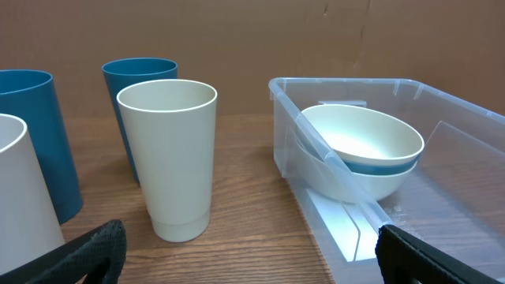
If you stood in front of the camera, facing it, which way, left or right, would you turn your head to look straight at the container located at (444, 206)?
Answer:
left
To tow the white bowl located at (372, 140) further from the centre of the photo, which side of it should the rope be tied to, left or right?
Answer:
right
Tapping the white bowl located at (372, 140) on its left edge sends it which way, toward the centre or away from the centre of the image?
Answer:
away from the centre
